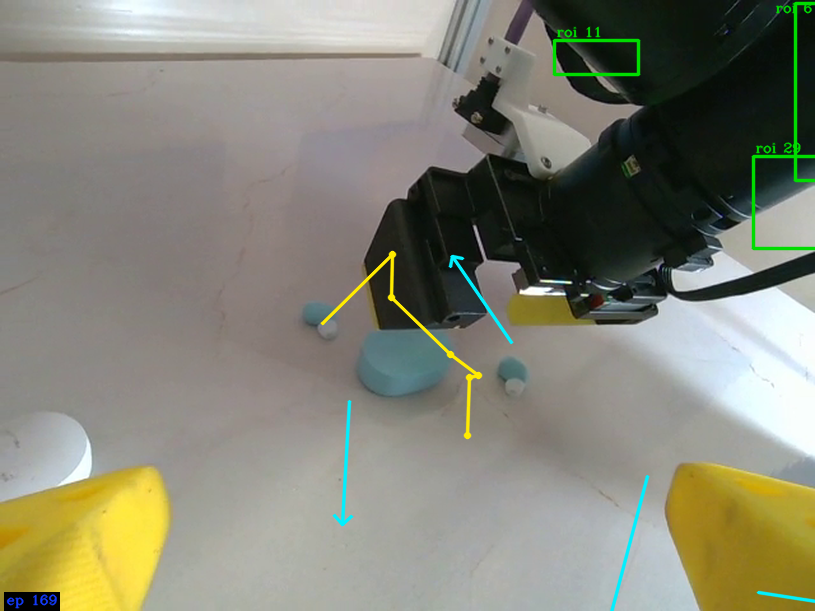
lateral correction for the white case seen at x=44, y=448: left: 15.1 centimetres
